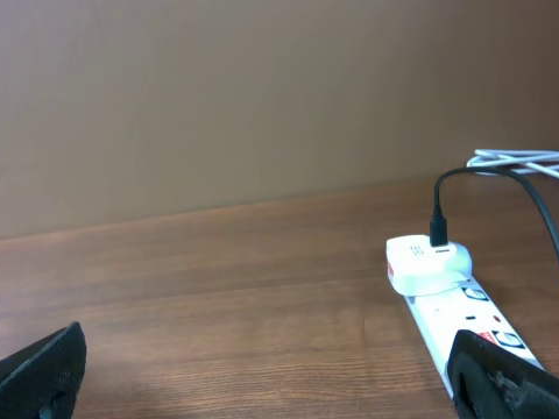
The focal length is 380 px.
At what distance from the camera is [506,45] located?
54.2cm

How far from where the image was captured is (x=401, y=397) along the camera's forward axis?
279 mm

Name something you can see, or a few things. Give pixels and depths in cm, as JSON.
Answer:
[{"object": "white adapter", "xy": [425, 262], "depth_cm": 32.8}]

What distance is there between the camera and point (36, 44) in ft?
1.705

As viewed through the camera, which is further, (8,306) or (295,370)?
(8,306)

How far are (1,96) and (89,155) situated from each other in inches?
5.78

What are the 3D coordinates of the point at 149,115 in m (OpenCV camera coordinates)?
(-0.198, -0.143, 0.569)

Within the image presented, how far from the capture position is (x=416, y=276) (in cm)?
32.6

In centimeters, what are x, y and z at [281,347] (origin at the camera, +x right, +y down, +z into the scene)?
(0.1, 12.4, 33.8)

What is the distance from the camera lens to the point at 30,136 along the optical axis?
577mm

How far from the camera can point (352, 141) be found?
1.957 ft

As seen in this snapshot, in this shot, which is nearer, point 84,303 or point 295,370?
point 295,370

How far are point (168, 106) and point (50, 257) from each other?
293mm

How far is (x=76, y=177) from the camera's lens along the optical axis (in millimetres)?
609

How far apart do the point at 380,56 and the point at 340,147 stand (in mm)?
142

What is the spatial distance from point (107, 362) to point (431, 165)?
0.533 m

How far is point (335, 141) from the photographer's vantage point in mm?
596

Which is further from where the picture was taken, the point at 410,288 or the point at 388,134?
the point at 388,134
